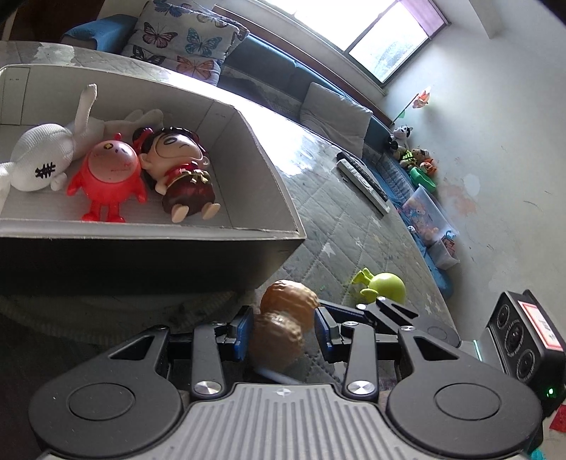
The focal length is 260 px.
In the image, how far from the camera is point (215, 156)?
0.935 ft

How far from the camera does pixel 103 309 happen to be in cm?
13.6

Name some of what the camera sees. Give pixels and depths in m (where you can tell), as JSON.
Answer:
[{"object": "green toy", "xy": [385, 287], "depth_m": 0.280}, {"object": "cartoon doll", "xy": [180, 166], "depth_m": 0.187}, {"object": "white doll", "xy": [42, 155]}, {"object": "butterfly cushion", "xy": [183, 35], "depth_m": 0.994}, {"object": "brown peanut-shaped toy", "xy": [285, 318], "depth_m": 0.167}, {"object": "grey box", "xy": [262, 155], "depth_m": 0.224}]

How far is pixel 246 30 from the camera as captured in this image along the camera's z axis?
1171 mm

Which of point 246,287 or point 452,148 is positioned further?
point 452,148

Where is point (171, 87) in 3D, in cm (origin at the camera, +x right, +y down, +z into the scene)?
(-11.4, -16.2, 20.8)

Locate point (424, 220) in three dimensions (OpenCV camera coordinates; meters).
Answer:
(1.011, -0.215, 1.716)

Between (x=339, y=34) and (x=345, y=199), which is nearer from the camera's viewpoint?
(x=345, y=199)

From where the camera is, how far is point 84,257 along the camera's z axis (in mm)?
97

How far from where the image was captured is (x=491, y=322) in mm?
152

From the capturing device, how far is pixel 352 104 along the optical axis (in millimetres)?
1735

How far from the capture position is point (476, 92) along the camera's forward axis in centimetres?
160.5

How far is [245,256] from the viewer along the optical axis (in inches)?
6.37

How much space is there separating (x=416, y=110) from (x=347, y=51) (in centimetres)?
95.0

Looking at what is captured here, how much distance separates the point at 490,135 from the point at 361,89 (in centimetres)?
147.0

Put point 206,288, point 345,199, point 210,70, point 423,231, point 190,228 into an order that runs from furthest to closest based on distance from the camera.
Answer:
point 423,231, point 210,70, point 345,199, point 206,288, point 190,228

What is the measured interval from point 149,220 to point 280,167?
251mm

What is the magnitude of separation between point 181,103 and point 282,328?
0.238 meters
